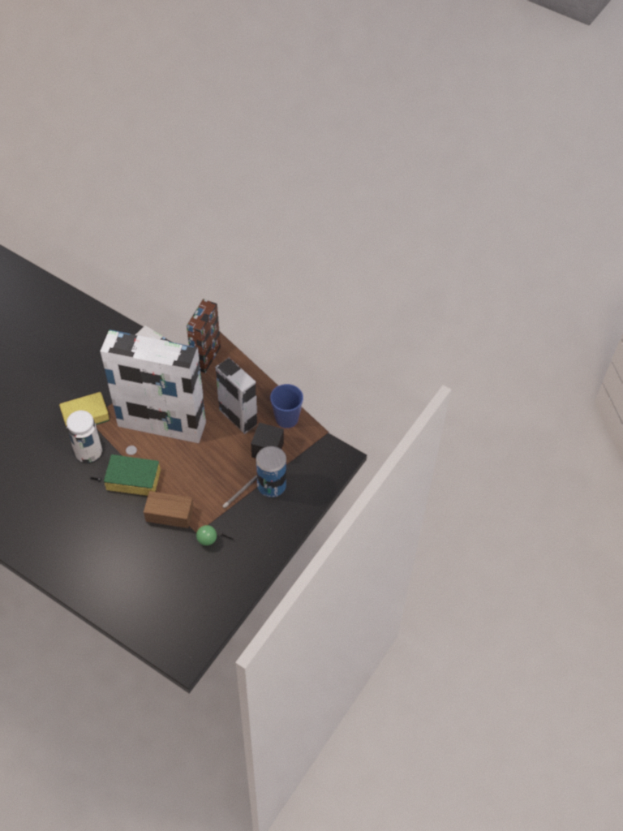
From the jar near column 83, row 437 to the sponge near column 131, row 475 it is 0.14 m.
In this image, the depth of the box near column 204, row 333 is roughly 2.61 m.
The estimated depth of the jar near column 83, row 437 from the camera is 2.48 m.
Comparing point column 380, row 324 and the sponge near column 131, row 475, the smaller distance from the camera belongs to the sponge near column 131, row 475.
